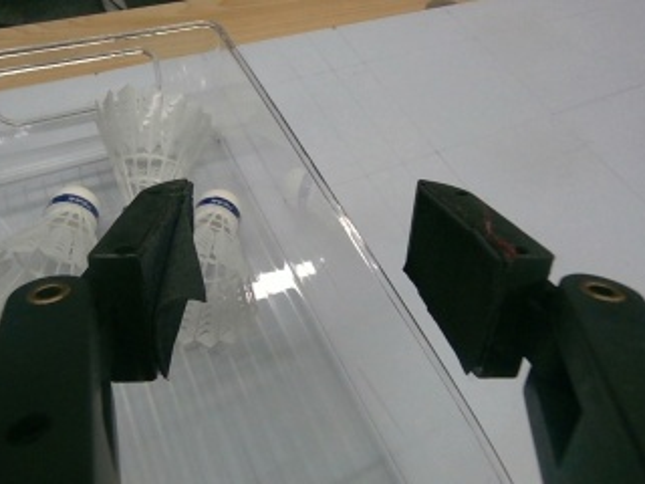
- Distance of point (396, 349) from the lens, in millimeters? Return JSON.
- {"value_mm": 235}
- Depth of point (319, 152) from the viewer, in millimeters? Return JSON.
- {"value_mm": 299}
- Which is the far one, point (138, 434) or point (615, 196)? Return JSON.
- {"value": "point (615, 196)"}
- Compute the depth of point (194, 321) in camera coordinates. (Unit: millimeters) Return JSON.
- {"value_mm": 215}
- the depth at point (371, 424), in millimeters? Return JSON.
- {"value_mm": 212}
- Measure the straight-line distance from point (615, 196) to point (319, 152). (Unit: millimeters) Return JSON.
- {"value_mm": 219}
